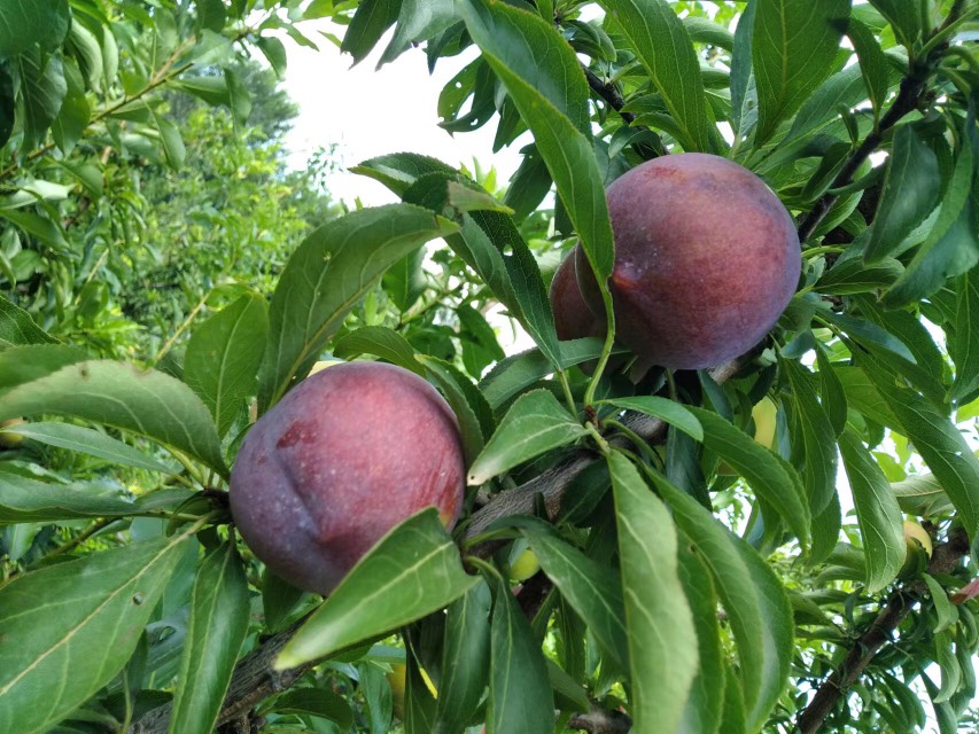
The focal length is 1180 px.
The camera is separated from the branch at pixel [865, 149] by 34 cm.
The physical length of the ripe red fruit at pixel [343, 470] comes to roughly 6 cm.
As the crow flies, the branch at pixel [865, 149] to the shaded leaf at pixel [391, 580] is 19 cm.
